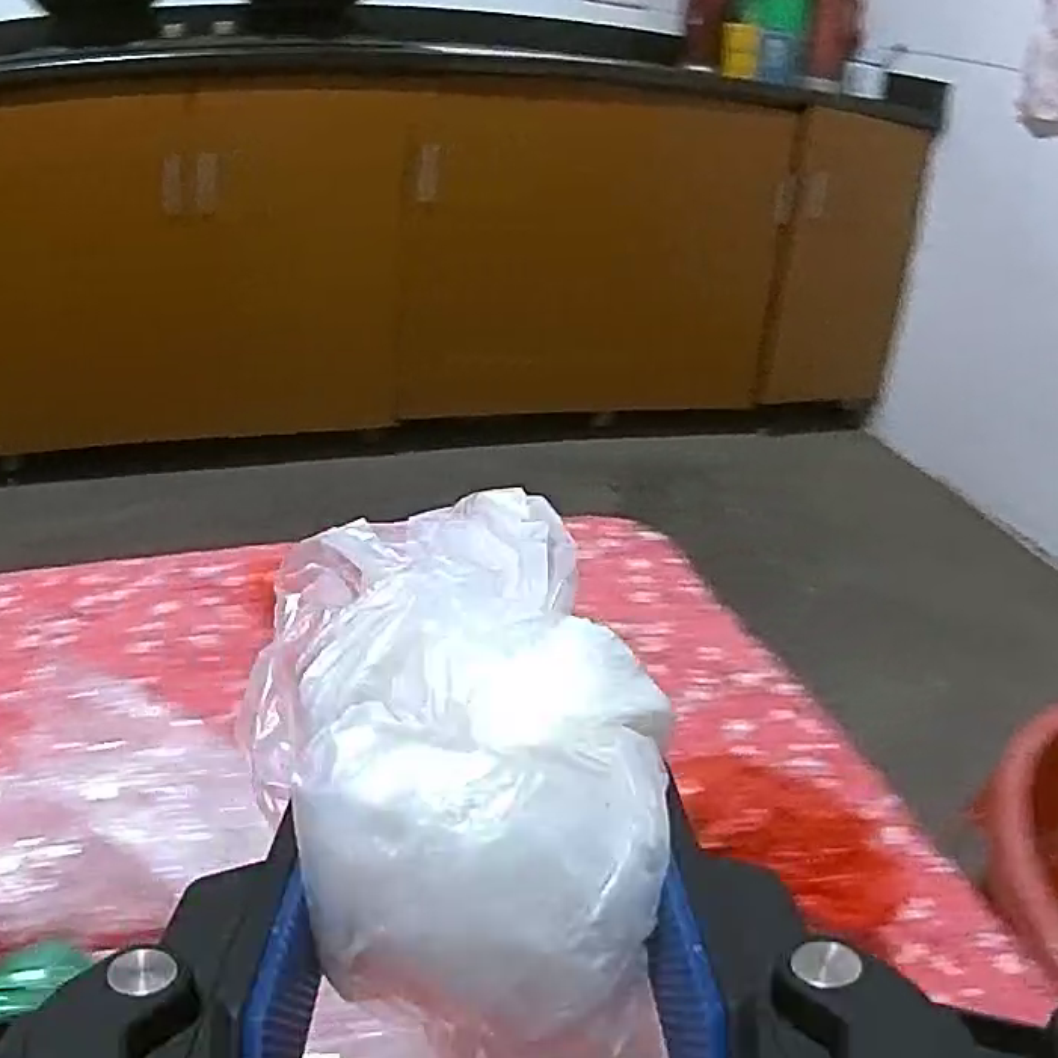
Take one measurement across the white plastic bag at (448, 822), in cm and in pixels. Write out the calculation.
Real span ≈ 4.2 cm
Opposite edges: (300, 856), (664, 775)
Apparent span = sqrt((664 - 300)^2 + (856 - 775)^2) = 373 px
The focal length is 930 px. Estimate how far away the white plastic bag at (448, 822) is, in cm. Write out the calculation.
Depth = focal length * real span / apparent span = 930 * 4.2 / 373 = 10.5 cm
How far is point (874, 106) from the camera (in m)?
1.674
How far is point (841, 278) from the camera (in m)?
1.868
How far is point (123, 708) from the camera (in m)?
0.302
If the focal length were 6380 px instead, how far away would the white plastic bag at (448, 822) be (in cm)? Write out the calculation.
Depth = focal length * real span / apparent span = 6380 * 4.2 / 373 = 71.8 cm
